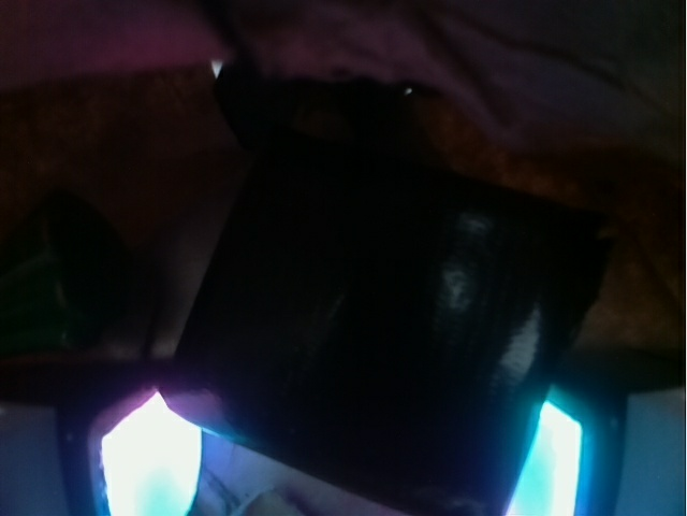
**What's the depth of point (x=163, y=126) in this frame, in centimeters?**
Somewhere near 6.9 centimeters.

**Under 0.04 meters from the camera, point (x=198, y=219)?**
no

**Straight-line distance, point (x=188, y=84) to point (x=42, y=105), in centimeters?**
About 2.7 centimeters apart.

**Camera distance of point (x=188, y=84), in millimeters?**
Its depth is about 67 millimeters.

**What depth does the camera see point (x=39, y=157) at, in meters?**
0.064 meters.

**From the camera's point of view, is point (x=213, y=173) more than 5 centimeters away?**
yes

